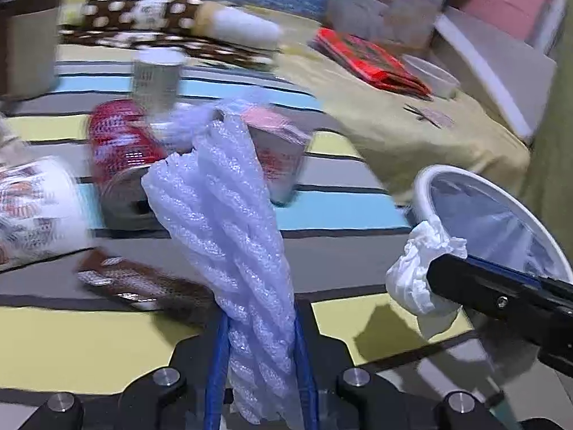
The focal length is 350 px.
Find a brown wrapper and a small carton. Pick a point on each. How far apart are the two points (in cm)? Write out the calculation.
Brown wrapper: at (142, 284), depth ≈ 16.9 cm
Small carton: at (276, 151), depth ≈ 23.7 cm
Gap in the image plane ≈ 10.6 cm
Depth gap = 23.7 - 16.9 = 6.8 cm
Distance = √(gap in the image plane² + depth gap²) = √(10.6² + 6.8²) = 12.6 cm
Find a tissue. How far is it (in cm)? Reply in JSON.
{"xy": [418, 276], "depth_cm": 14.7}
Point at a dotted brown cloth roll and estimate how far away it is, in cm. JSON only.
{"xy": [165, 20], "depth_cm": 65.2}
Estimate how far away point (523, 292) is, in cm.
9.9
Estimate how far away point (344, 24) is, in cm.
126.8
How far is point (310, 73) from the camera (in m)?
0.789
